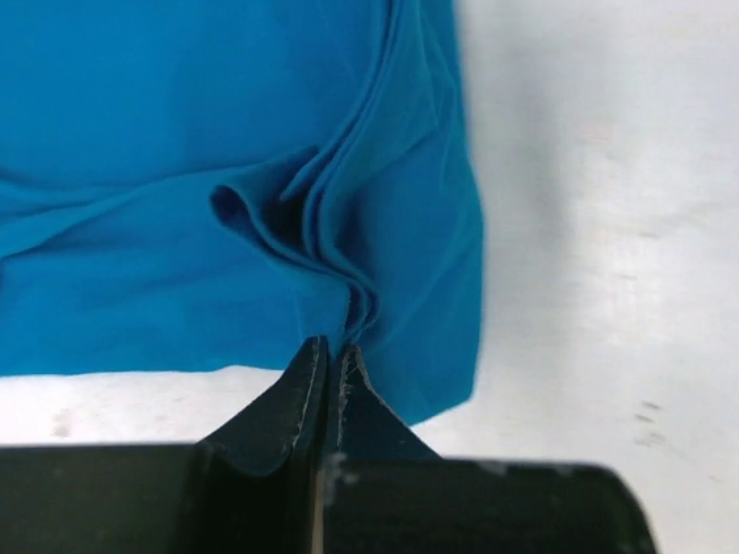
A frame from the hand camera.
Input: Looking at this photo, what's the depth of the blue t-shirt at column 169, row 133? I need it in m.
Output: roughly 0.260 m
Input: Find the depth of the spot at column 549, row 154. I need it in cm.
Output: roughly 23.8 cm
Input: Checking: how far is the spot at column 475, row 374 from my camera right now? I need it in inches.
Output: roughly 10.1 in
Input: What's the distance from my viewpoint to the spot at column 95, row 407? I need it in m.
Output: roughly 0.293 m
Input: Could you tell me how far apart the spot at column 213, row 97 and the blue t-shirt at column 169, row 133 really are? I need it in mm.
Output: roughly 29 mm
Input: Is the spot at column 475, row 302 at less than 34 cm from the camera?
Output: yes
